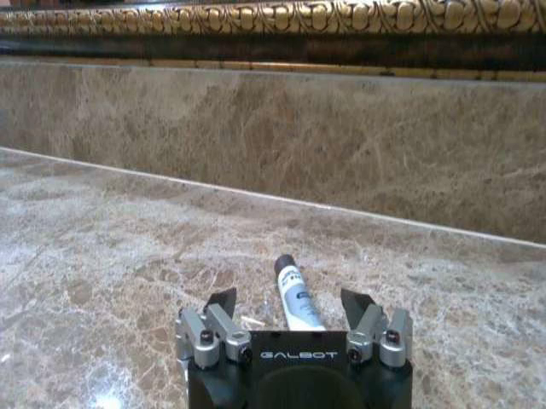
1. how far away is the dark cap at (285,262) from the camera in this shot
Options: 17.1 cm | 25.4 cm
25.4 cm
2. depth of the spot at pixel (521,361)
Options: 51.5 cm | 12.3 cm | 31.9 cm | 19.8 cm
19.8 cm
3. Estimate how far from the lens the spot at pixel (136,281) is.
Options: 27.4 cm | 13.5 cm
27.4 cm
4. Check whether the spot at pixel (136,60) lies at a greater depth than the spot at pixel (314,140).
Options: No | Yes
Yes
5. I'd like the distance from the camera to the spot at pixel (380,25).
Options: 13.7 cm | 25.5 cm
25.5 cm
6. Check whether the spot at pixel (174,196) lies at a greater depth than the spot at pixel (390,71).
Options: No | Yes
Yes
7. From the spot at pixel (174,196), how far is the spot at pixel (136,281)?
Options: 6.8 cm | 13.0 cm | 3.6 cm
13.0 cm
